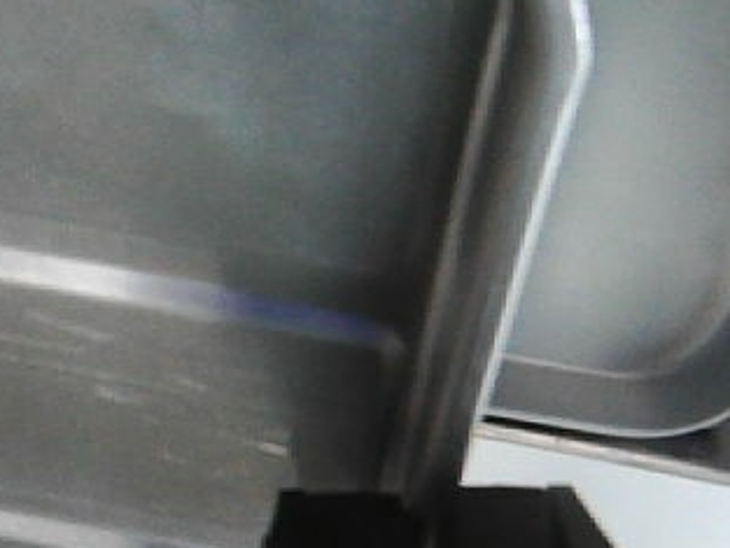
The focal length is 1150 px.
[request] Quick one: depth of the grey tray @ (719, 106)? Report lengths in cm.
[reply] 24.0 centimeters.
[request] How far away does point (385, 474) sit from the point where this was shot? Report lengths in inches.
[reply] 5.0 inches.
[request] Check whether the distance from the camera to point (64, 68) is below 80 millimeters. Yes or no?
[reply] No.
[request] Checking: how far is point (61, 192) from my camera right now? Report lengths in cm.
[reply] 13.1 centimeters.
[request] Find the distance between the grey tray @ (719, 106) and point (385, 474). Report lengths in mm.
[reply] 146 millimeters.
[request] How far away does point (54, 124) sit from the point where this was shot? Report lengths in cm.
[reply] 12.7 centimeters.
